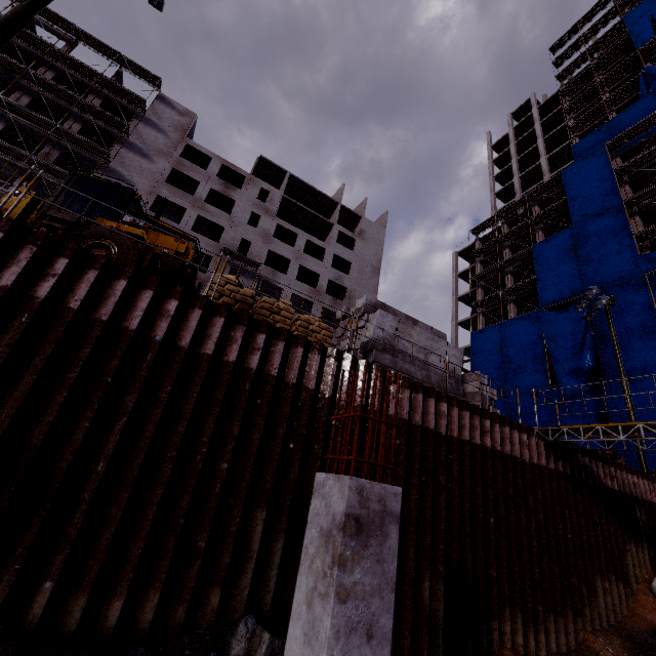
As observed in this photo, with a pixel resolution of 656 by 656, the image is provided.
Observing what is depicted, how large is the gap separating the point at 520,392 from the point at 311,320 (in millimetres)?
28767

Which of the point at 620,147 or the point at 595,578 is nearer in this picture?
the point at 595,578

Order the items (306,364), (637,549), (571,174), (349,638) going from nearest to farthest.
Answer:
(349,638) → (306,364) → (637,549) → (571,174)

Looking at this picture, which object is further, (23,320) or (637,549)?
(637,549)

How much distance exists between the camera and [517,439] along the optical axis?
11242mm

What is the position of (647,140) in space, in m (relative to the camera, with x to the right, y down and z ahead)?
(30.59, -17.92, 31.42)

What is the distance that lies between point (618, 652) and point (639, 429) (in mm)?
6421

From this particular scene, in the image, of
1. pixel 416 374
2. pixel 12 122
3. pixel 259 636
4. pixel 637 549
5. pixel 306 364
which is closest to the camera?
pixel 259 636

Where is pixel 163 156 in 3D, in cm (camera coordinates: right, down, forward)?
(-1715, -1790, 3419)

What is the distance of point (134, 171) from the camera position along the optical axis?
32.1m

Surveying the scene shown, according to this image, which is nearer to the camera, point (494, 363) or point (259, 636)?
point (259, 636)

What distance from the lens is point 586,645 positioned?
9.67 m

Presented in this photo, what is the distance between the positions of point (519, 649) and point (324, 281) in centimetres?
3477

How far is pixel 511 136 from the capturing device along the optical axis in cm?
5381

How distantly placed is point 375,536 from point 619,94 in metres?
57.5

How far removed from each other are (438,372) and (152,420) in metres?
8.80

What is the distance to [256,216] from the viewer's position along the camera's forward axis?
39406mm

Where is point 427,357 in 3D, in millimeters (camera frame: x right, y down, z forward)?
(3435, 1004, 11273)

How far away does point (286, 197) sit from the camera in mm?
41188

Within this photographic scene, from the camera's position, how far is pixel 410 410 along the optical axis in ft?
30.9

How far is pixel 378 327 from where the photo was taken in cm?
1001

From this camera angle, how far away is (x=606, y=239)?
2916cm

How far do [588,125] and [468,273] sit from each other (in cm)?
2583
